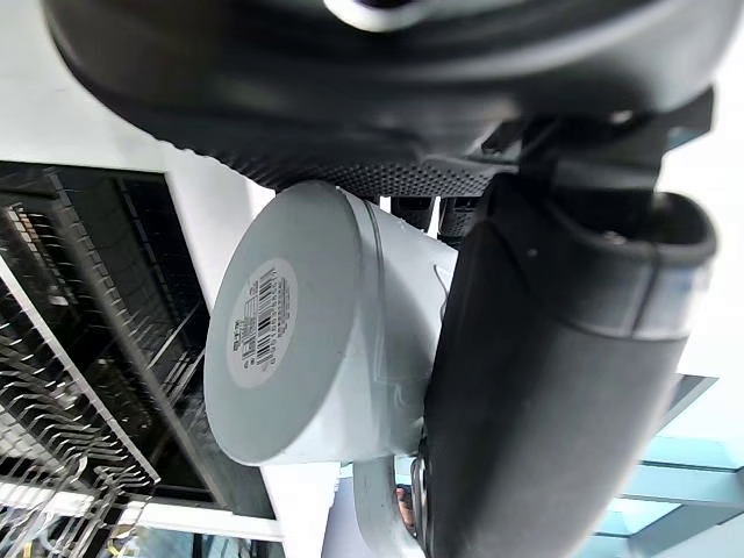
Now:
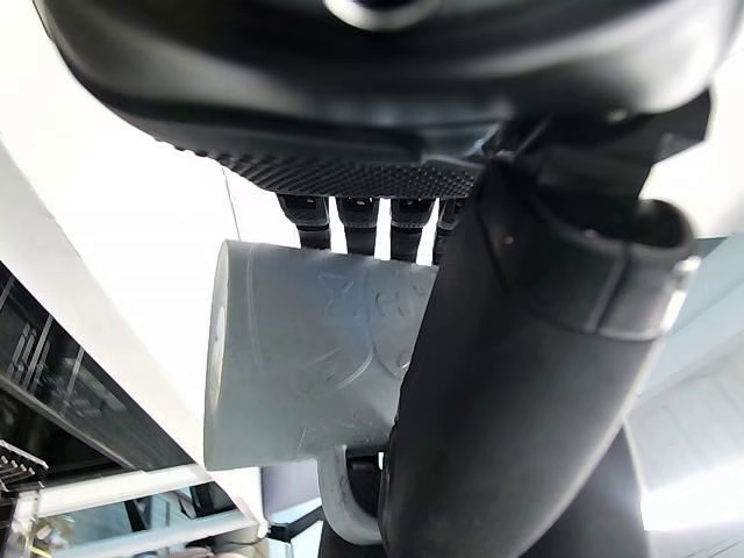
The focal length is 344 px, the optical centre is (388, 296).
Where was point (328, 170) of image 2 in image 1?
on the gripper
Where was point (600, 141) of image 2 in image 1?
on the gripper
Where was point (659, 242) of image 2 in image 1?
on the gripper
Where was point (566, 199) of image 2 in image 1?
on the gripper
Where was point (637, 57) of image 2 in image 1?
on the gripper
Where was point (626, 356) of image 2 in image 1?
on the gripper
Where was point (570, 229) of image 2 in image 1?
on the gripper
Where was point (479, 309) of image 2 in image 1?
on the gripper
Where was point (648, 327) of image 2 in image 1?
on the gripper
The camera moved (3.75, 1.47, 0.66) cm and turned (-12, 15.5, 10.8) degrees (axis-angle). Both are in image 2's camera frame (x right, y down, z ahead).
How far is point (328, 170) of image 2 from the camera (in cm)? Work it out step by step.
Match in image 1: it moves with the camera, so can't triangulate
Estimated depth: about 7.3 cm
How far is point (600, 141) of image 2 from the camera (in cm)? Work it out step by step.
Match in image 1: it moves with the camera, so can't triangulate
Estimated depth: about 4.6 cm
